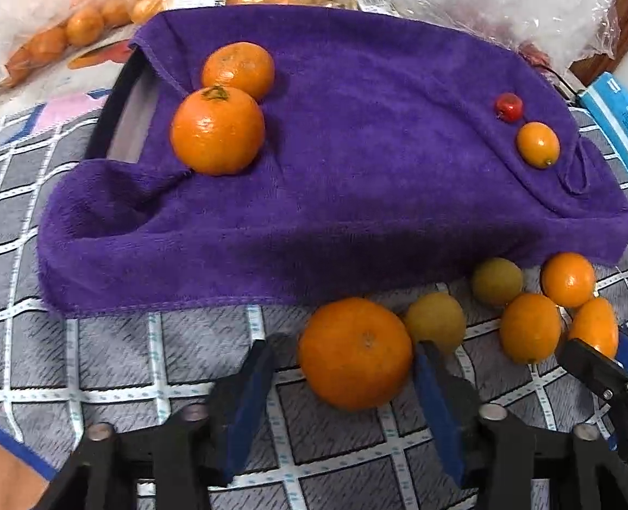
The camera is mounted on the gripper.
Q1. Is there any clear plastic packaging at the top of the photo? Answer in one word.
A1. Yes

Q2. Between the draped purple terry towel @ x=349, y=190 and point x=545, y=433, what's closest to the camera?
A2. point x=545, y=433

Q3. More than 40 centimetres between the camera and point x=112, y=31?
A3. no

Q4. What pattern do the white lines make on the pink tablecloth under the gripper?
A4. The cloth is mostly grey, with a grid pattern.

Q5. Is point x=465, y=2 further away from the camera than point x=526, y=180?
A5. yes

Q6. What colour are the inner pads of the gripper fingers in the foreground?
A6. Blue

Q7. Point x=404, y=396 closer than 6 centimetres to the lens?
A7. no

